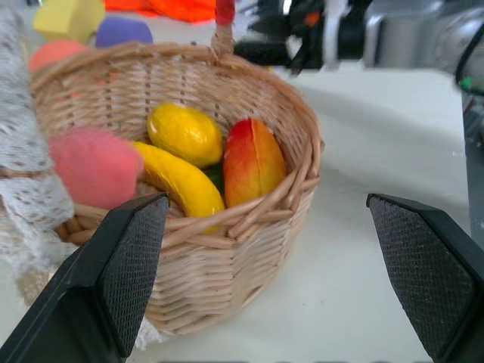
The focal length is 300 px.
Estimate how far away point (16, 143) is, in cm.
9.0
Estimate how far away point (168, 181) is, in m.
0.230
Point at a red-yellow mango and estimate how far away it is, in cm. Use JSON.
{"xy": [253, 163], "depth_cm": 22.1}
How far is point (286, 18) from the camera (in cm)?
29.2
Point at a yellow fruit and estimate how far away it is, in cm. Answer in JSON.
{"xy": [185, 132], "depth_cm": 25.3}
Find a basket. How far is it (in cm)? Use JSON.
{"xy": [250, 250], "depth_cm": 15.2}
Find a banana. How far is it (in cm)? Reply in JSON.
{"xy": [177, 182], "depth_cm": 22.6}
